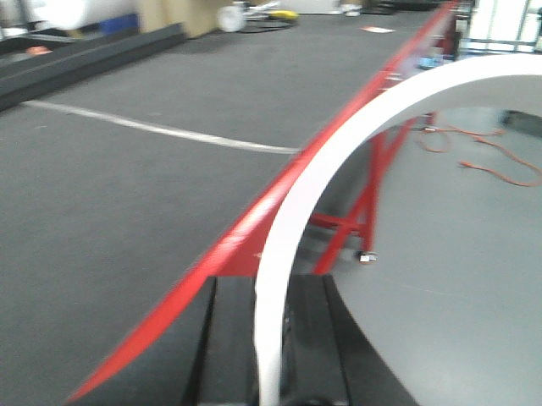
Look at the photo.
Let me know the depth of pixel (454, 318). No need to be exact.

That's 155 cm.

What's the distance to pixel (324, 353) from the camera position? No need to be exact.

The depth is 9 cm.

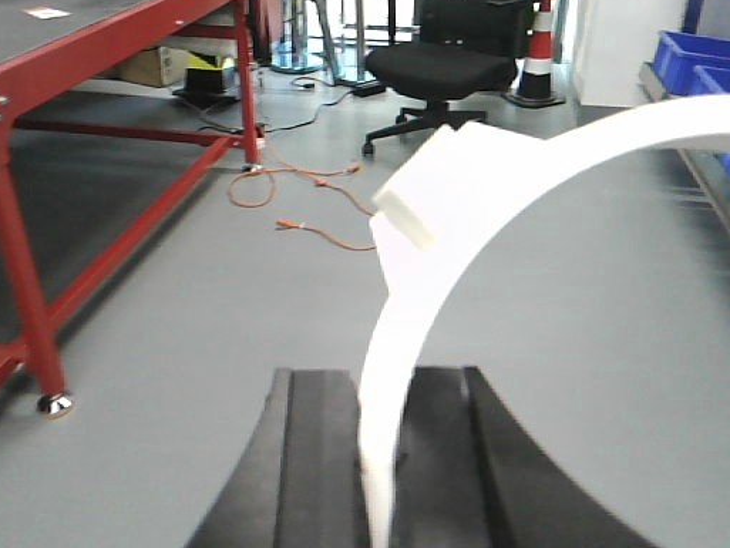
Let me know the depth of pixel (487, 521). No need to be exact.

That's 8 cm.

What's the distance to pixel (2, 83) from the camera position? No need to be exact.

The depth is 132 cm.

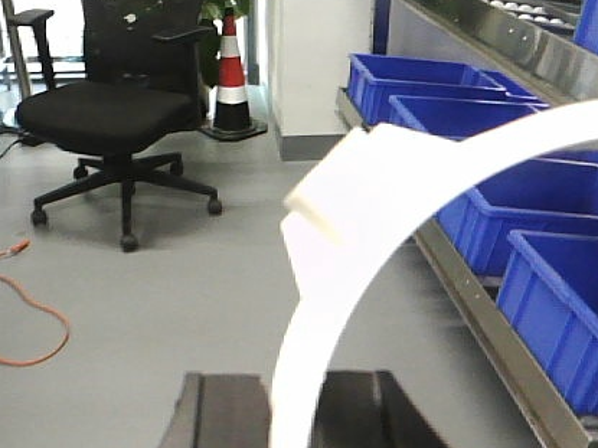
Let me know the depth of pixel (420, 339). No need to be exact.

That's 188 cm.

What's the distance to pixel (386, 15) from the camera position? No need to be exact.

The depth is 259 cm.

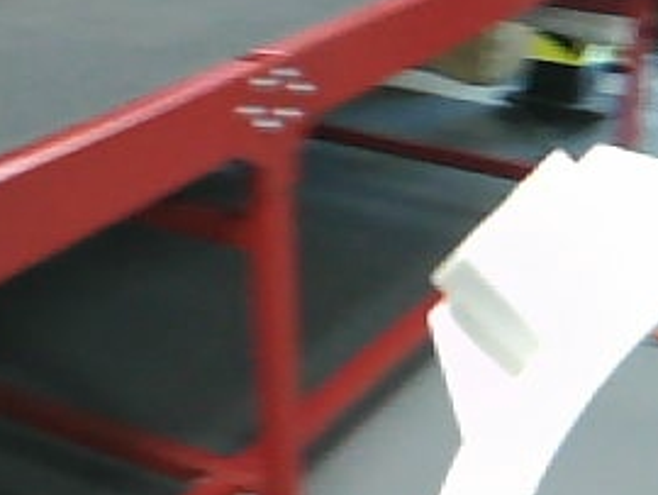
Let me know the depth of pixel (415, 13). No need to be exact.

That's 149 cm.

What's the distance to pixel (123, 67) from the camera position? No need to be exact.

The depth is 119 cm.

